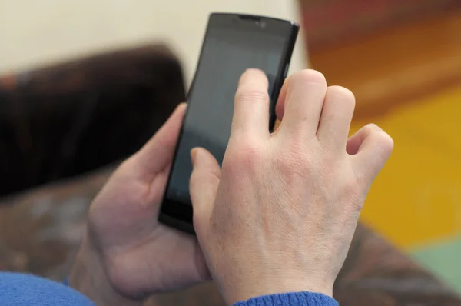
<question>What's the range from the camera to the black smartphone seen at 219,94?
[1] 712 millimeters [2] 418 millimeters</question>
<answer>[2] 418 millimeters</answer>
